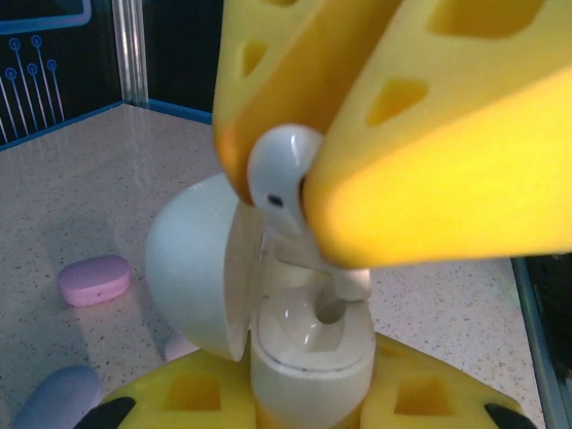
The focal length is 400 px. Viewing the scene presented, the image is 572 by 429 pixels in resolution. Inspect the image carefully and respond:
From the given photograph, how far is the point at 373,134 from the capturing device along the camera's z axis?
0.126 feet

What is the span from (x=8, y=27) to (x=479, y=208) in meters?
0.734

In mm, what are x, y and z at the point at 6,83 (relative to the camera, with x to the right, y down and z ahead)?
(-413, -193, 602)

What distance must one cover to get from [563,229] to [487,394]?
31 millimetres

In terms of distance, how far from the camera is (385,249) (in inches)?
1.74

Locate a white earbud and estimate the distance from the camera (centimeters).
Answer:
(282, 171), 4.6 centimeters

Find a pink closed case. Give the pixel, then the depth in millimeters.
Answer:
(95, 279), 356 millimeters

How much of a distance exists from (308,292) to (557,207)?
0.036m

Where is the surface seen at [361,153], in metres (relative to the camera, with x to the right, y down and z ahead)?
(0.007, -0.006, 0.038)

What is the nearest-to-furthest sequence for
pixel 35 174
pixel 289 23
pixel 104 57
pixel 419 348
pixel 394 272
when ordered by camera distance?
pixel 289 23 < pixel 419 348 < pixel 394 272 < pixel 35 174 < pixel 104 57

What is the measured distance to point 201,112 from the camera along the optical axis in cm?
82.1

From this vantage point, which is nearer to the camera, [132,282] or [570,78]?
[570,78]

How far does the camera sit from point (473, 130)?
0.035 m

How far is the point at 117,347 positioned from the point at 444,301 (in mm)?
314

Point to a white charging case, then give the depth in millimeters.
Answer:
[308,361], 57 millimeters

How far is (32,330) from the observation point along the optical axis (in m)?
0.335

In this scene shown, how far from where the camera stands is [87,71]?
0.734 metres

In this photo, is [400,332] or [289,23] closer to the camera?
[289,23]

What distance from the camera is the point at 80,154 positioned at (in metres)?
0.595

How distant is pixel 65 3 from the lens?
65.4 centimetres
